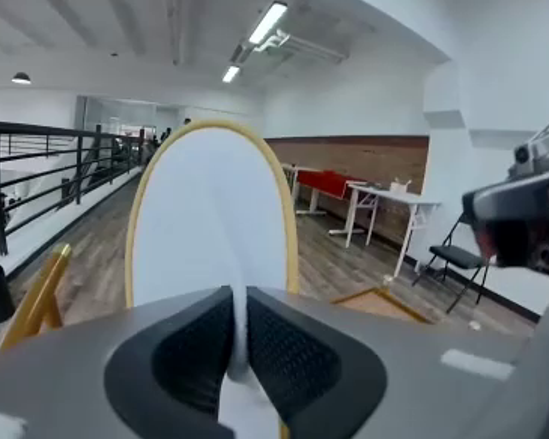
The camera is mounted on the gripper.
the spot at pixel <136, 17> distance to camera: 2.82 metres
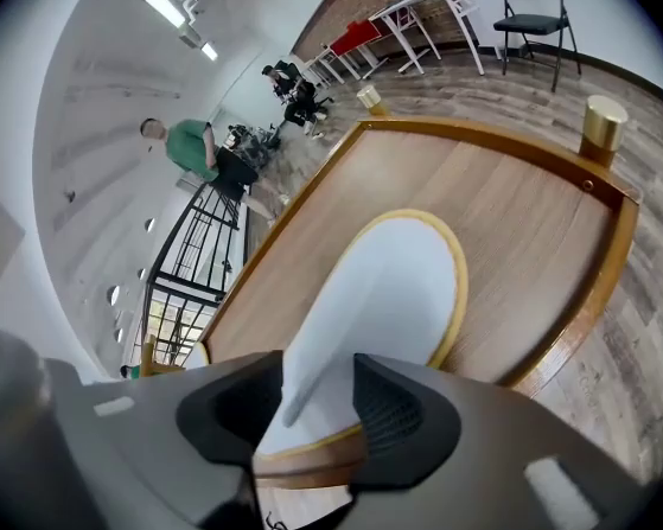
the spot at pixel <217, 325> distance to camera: 0.31 metres
